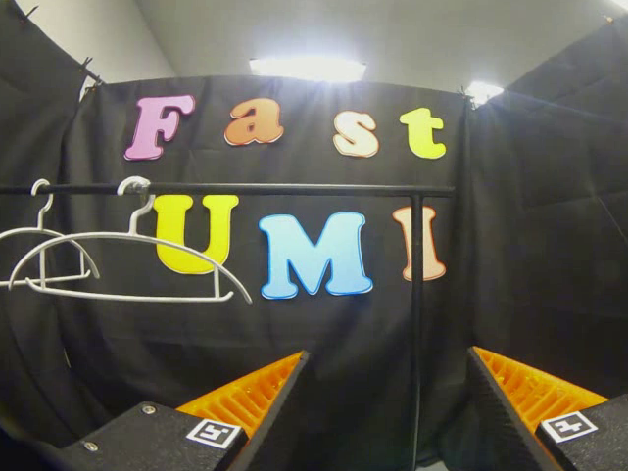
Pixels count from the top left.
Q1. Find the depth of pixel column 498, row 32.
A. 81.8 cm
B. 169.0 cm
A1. B.

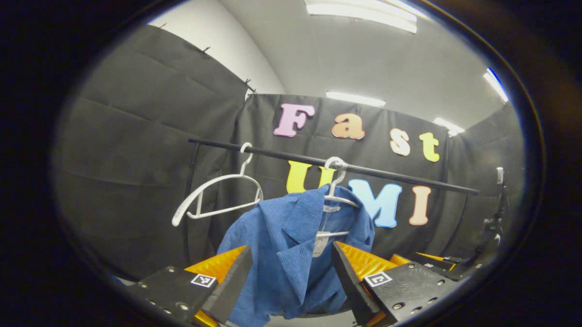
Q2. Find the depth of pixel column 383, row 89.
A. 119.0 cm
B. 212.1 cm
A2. B.

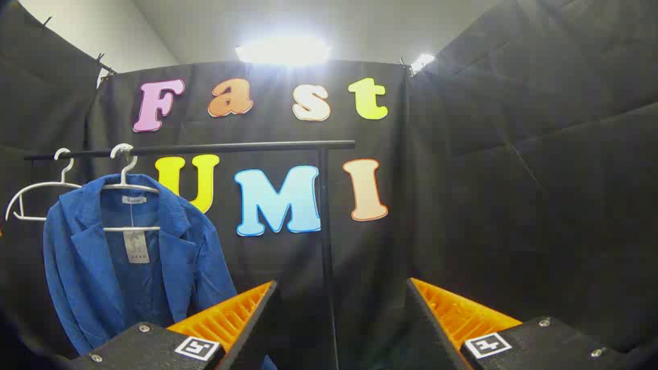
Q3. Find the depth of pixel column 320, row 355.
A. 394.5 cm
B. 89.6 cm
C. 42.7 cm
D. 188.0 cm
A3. B.

